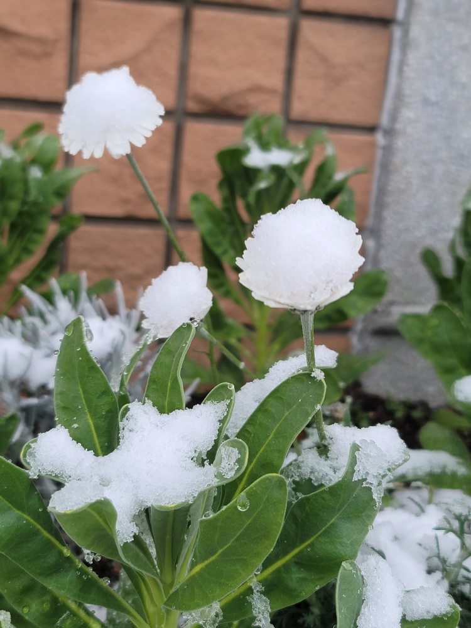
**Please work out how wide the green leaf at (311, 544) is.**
About 0.024 m.

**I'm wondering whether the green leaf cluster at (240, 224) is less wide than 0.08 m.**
no

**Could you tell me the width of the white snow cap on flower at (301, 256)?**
Close to 0.039 m.

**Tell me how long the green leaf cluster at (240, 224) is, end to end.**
It measures roughly 0.171 m.

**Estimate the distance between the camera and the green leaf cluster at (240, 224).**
About 0.644 m.

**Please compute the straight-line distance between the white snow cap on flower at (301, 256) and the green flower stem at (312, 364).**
Straight line: 0.038 m.

